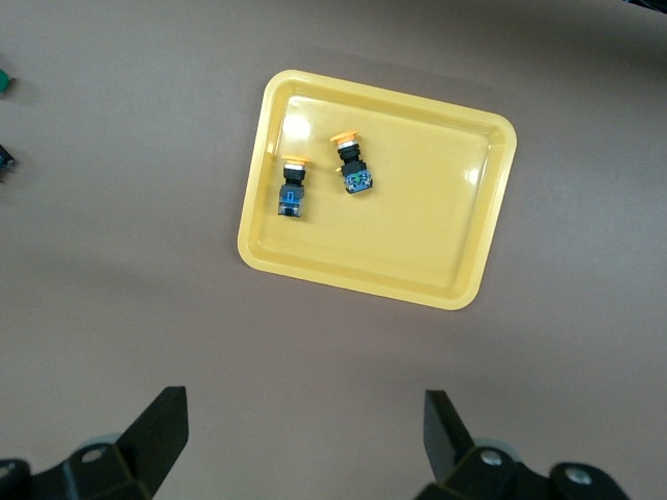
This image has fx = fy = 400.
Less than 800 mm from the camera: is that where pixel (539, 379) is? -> yes
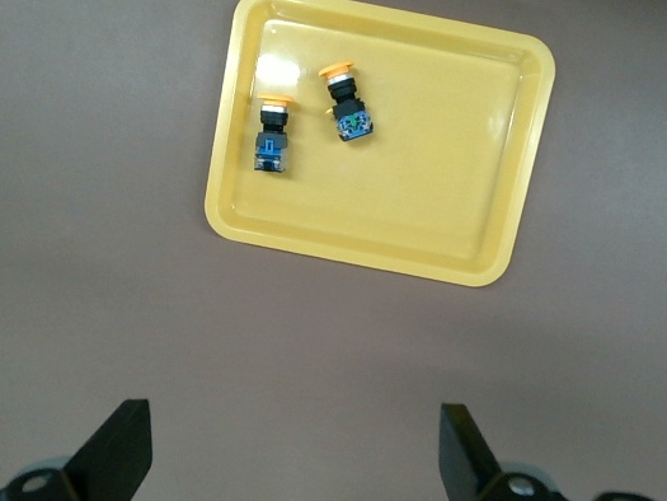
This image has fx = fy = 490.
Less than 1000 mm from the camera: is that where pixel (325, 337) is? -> yes
